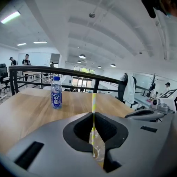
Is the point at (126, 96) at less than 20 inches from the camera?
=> no
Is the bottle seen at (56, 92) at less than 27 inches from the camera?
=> yes
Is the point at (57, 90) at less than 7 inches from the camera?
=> no
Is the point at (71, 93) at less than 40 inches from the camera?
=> yes
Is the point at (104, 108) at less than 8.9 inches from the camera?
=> no
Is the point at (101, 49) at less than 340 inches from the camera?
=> yes
